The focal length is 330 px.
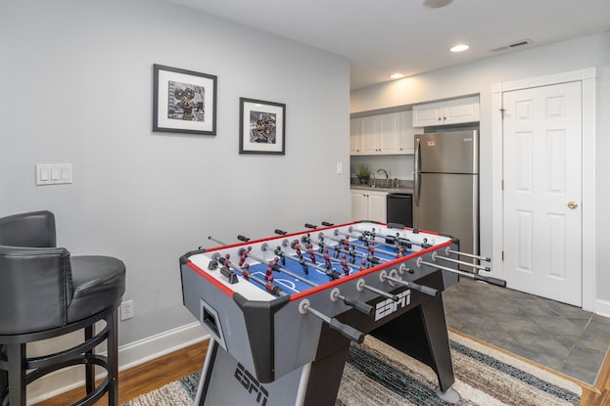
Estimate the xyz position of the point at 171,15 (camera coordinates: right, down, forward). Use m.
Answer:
(-0.91, -1.29, 2.24)

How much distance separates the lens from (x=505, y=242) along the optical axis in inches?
136

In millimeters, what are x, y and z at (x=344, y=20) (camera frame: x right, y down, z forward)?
(307, -1433, 2565)

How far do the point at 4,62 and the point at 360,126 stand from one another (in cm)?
426

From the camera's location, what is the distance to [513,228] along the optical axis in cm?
341

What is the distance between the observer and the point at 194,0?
222cm

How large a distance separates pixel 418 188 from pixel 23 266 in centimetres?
383

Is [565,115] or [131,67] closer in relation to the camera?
[131,67]

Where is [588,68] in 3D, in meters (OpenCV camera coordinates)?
(2.49, -1.17, 2.87)

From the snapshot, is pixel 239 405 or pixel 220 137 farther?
pixel 220 137

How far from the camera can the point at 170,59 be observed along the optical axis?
2246mm

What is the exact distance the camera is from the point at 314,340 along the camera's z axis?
1.16m

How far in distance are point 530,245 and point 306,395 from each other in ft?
10.3

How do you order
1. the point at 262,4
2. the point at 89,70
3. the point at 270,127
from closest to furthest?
the point at 89,70 → the point at 262,4 → the point at 270,127

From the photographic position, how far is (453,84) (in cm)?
375

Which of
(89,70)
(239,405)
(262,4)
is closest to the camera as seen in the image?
(239,405)

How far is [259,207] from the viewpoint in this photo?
9.11ft

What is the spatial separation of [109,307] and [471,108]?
387cm

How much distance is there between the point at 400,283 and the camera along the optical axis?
136cm

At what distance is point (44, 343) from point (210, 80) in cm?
196

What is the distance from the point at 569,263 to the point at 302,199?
101 inches

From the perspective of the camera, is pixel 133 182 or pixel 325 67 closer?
pixel 133 182

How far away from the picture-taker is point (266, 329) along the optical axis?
1.01 metres
